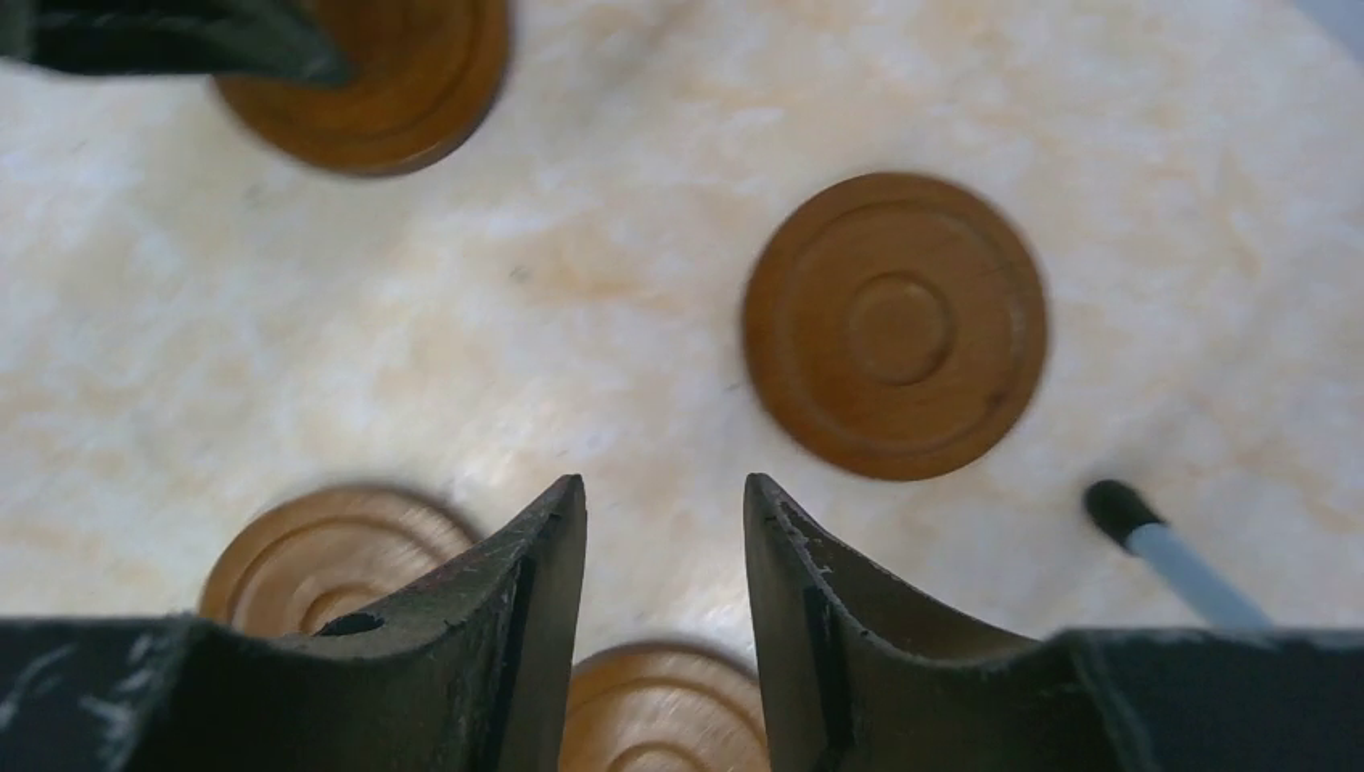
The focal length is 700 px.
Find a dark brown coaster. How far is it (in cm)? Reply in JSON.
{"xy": [893, 304], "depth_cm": 24.7}
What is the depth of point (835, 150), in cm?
25.2
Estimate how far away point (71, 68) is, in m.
0.18
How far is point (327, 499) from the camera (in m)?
0.24
